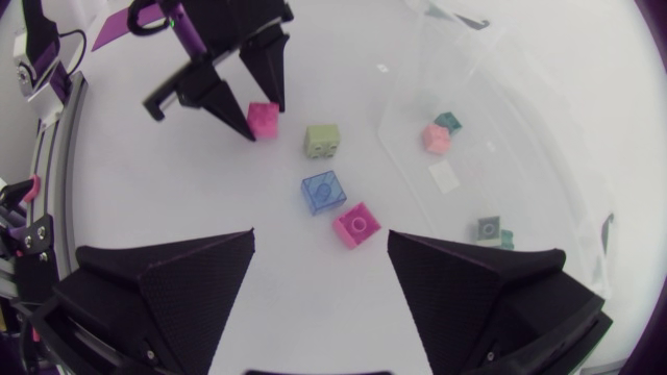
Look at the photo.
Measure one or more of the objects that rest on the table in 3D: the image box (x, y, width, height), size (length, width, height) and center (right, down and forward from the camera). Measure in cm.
1. light green block: [304, 124, 37, 34], [3.2, 2.3, 3.2], [-1.3, -4.4, 24.3] cm

